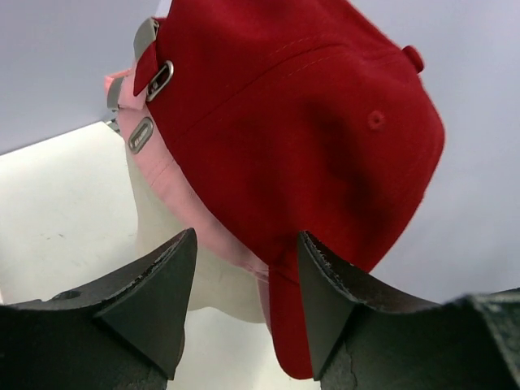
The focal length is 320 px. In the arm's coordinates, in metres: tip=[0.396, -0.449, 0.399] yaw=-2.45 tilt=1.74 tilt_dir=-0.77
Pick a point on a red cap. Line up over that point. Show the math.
Red cap: pixel (296, 119)
Spot straight below the gripper: (246, 236)
Offset right in the picture: about -0.007 m, ignoring height (the point only appears right of the landing spot because of the viewpoint)
Offset up in the picture: about 0.019 m
Picture right, in the arm's axes = (cos(yaw), sin(yaw)) = (cos(-2.45), sin(-2.45)) = (-0.770, -0.638)
Picture up, in the arm's axes = (-sin(yaw), cos(yaw)) = (0.638, -0.770)
Move = offset right * picture right + offset up * picture up = -0.007 * (-0.770, -0.638) + 0.019 * (0.638, -0.770) = (0.018, -0.010) m
New position = tip + move = (0.396, -0.449) + (0.018, -0.010) = (0.414, -0.459) m
Length of the move = sqrt(0.018^2 + (-0.010)^2) = 0.021 m
Lined up before moving (within 0.02 m)? 0.021 >= 0.02, so no
